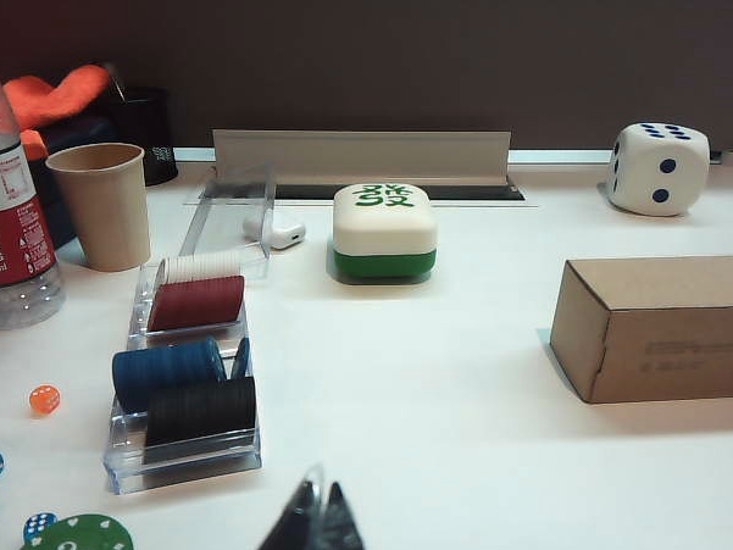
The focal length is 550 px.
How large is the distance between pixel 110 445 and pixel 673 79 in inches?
28.61

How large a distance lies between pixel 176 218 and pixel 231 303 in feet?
0.818

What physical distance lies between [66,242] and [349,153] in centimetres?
33.1

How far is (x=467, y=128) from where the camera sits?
2.349 ft

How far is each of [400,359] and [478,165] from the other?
395mm

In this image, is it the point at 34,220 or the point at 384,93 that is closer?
the point at 34,220

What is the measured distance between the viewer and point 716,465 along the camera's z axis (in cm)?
29.4

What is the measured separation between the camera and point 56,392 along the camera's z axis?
330mm

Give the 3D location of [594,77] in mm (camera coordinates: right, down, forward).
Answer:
(280, -243, 684)

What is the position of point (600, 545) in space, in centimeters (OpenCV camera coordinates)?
(10.8, 12.5, 25.3)

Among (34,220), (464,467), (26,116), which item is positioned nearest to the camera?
(464,467)

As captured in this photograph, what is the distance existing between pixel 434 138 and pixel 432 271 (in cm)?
25.7

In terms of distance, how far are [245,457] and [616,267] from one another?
0.250m

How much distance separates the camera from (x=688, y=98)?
2.286ft

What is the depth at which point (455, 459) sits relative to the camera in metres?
0.298

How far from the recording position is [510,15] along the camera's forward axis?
0.648 m

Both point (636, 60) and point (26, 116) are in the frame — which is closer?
point (26, 116)

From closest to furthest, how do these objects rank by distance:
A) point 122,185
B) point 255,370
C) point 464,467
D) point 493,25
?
point 464,467, point 255,370, point 122,185, point 493,25

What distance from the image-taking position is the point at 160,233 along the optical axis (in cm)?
55.4

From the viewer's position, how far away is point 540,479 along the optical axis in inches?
11.27

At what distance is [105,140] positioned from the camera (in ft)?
1.885

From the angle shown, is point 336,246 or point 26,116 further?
point 26,116

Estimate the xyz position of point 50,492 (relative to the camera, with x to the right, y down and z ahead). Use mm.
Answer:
(-159, 109, 280)
